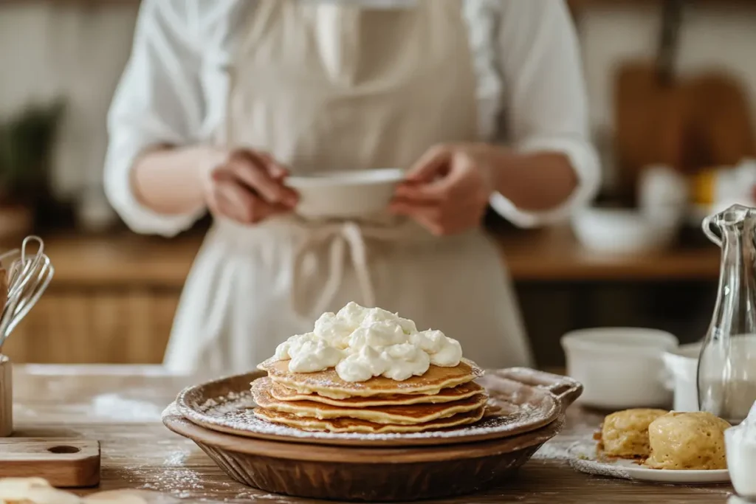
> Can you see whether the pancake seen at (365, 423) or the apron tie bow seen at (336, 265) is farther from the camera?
The apron tie bow.
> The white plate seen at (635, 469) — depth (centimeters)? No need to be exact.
125 centimeters.
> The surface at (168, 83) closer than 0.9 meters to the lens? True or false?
False.
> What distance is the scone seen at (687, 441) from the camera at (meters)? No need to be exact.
1.25 meters.
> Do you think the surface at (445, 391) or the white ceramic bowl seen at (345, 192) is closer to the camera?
The surface at (445, 391).
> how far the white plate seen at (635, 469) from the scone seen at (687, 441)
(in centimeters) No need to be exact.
5 centimeters.
